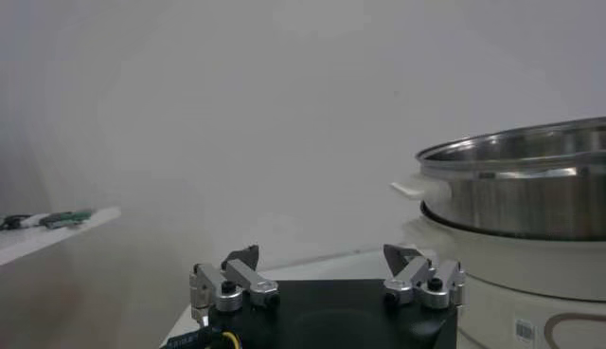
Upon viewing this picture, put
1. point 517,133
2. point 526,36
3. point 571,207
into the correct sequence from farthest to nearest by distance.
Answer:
point 526,36 → point 517,133 → point 571,207

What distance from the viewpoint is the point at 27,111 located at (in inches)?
25.29

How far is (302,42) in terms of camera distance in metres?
0.62

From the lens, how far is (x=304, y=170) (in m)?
0.66

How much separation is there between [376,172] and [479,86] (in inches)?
10.77

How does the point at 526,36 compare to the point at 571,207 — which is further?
the point at 526,36

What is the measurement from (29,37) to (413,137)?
0.81 meters

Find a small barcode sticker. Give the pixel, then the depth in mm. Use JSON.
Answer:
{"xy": [524, 327], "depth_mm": 291}

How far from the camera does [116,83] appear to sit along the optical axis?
24.93 inches

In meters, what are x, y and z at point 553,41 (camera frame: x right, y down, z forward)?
(0.502, -0.276, 0.625)

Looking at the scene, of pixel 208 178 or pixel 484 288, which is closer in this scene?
pixel 484 288

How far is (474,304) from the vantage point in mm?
333

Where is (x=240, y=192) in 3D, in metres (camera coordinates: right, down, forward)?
(-0.141, 0.031, 0.664)

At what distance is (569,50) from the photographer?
62.7 centimetres

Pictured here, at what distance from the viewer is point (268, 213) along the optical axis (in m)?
0.67

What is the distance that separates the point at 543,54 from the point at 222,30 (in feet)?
2.14

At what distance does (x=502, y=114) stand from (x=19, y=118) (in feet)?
3.31

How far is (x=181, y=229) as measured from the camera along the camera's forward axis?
26.65 inches
